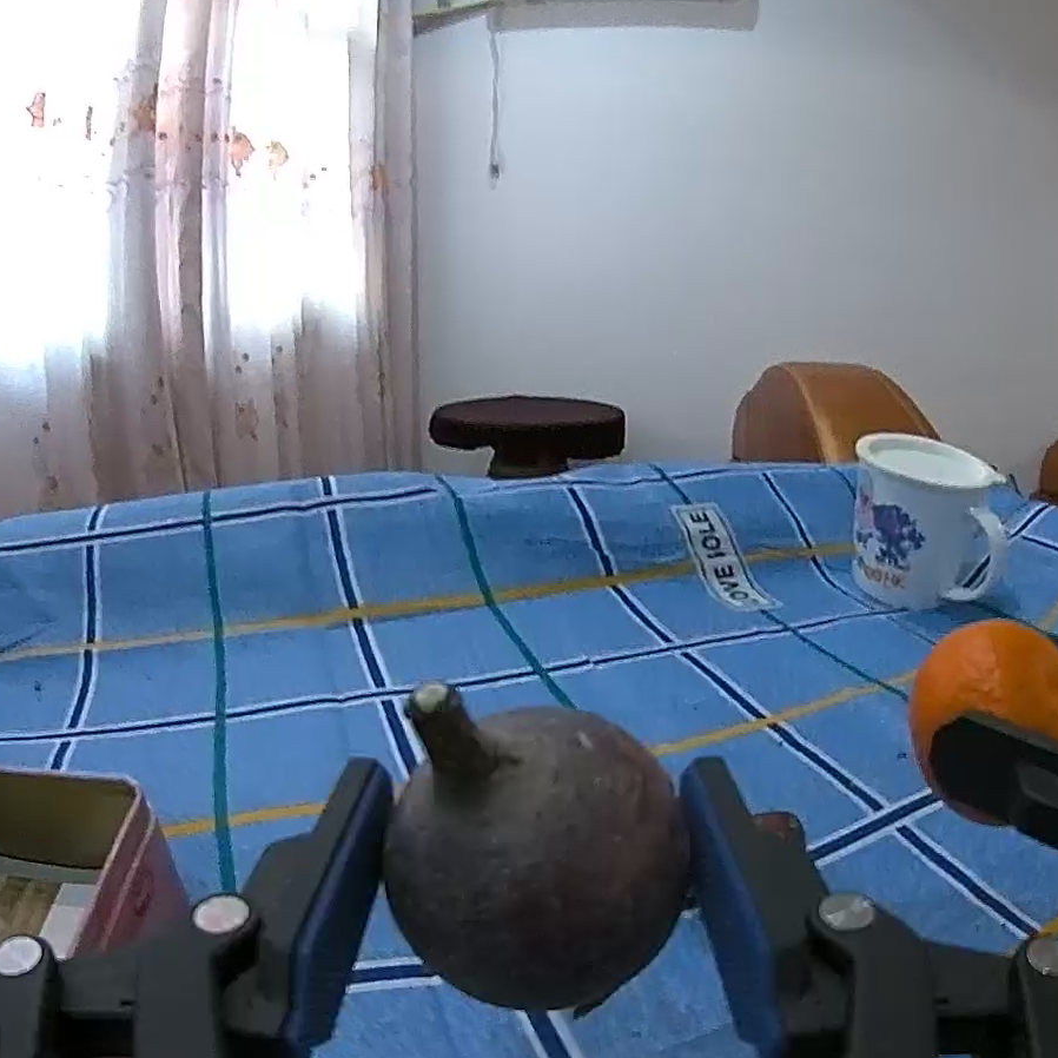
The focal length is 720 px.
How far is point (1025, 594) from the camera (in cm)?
40.6
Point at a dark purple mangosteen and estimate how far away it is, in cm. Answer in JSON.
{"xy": [539, 878], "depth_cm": 8.9}
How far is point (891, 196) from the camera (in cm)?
202.3
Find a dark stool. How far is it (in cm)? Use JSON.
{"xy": [527, 430], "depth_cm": 205.6}
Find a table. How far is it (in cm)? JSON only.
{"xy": [438, 589], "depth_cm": 41.2}
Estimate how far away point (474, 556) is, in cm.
42.6
